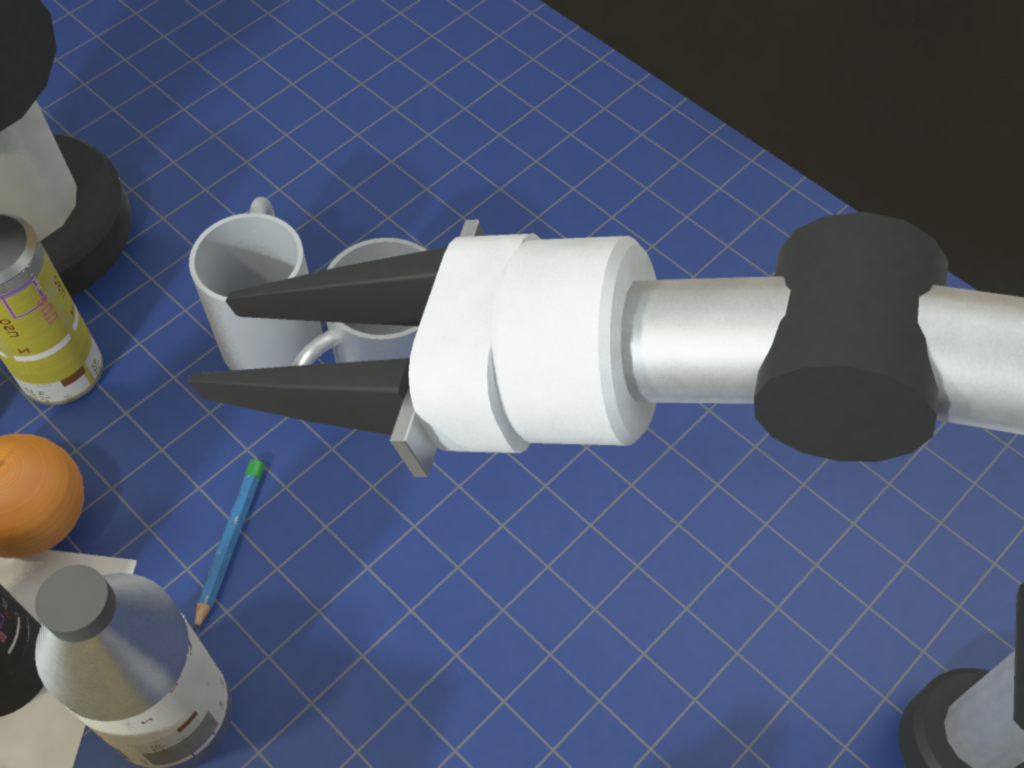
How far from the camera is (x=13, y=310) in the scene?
2.118 feet

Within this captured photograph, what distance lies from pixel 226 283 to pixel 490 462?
0.677ft

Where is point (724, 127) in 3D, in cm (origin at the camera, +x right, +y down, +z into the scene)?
(16.1, -19.4, 86.7)

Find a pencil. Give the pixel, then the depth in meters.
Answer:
[228, 540], 0.678 meters

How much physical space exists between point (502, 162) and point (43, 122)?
31.4cm

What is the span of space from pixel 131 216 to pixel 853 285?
23.81 inches

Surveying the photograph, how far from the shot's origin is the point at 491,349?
37.5 cm

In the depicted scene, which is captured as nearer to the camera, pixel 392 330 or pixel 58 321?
pixel 58 321

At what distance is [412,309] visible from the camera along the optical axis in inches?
17.22

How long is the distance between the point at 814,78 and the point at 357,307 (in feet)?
5.143

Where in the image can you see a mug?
[243, 265]

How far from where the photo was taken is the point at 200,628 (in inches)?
25.97

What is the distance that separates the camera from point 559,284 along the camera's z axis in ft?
1.206

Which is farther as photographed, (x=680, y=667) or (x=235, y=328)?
(x=235, y=328)

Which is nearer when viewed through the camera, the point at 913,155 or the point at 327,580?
the point at 327,580

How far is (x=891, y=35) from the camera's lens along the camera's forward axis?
189.4 centimetres

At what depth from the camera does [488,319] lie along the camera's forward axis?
15.00 inches

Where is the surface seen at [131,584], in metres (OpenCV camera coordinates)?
(-0.175, 0.092, 0.527)

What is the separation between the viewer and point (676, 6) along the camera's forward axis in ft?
6.319
